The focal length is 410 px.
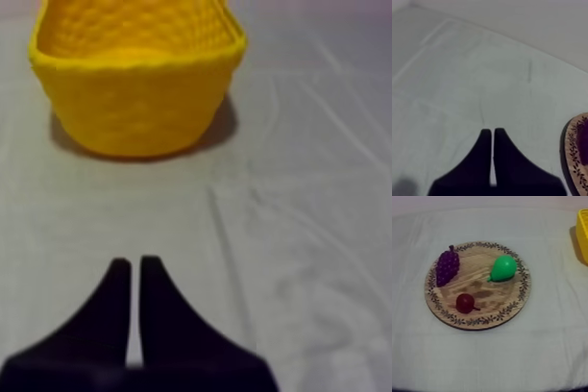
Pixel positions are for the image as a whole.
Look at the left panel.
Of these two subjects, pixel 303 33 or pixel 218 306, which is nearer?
pixel 218 306

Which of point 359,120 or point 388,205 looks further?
point 359,120

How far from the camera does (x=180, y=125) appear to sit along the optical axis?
0.34 m

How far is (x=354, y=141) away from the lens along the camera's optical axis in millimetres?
405

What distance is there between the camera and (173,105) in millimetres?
311

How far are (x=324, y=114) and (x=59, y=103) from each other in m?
0.28

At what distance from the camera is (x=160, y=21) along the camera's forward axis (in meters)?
0.45

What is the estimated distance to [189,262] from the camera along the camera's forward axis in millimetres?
295

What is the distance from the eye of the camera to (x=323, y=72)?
489 millimetres

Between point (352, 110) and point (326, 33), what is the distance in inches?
7.74

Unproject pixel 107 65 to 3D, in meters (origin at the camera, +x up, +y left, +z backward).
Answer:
(0.093, 0.062, -0.272)

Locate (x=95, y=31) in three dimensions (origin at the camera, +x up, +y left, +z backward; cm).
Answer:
(19.5, 11.5, -44.0)

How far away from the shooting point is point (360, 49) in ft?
1.80

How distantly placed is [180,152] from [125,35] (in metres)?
0.19

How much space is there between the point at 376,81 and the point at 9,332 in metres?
0.51

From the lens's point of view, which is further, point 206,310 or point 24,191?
point 24,191

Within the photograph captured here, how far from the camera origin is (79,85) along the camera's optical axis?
281 millimetres
